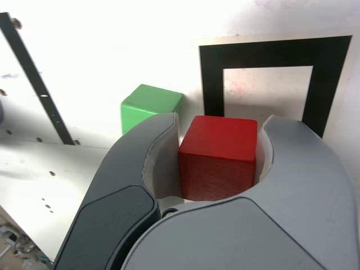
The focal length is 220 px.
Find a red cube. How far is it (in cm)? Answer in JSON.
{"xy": [219, 155], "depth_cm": 10.9}
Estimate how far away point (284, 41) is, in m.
0.148
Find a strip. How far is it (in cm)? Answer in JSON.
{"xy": [35, 78], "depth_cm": 23.3}
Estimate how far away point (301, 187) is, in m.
0.064
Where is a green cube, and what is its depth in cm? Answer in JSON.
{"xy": [151, 105], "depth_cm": 17.1}
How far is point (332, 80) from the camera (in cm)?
15.3
